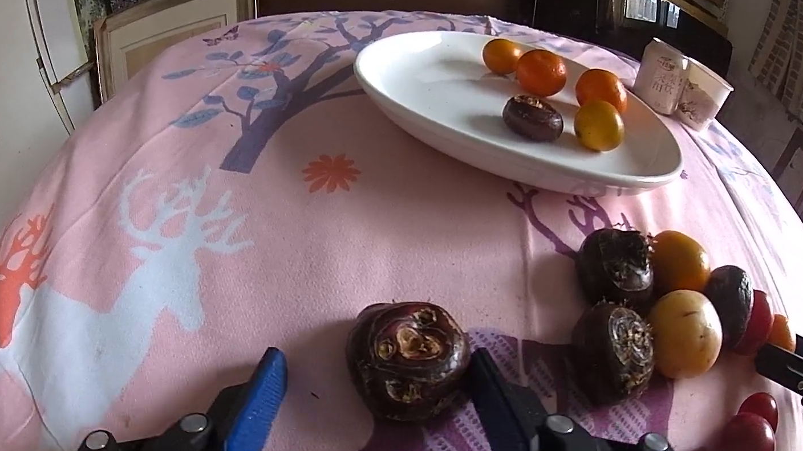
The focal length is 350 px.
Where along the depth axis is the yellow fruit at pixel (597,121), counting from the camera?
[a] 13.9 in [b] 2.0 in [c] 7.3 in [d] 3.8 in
c
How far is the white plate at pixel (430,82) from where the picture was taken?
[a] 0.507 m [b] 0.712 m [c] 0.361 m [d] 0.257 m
d
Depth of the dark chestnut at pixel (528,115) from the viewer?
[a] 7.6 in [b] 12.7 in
a
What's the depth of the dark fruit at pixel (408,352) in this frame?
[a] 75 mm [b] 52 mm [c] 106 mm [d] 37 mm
c
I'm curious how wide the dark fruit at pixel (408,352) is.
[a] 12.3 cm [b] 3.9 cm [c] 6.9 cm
b
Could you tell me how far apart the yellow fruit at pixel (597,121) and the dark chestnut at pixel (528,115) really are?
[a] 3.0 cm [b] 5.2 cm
b
